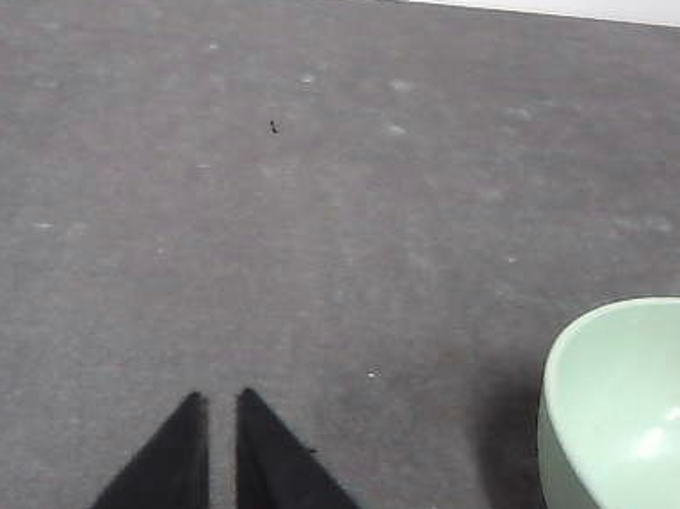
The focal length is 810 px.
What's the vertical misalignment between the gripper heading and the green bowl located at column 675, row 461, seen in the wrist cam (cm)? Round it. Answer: down 11 cm
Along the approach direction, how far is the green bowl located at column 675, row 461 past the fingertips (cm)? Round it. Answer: 13 cm
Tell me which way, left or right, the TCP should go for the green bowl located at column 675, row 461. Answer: right
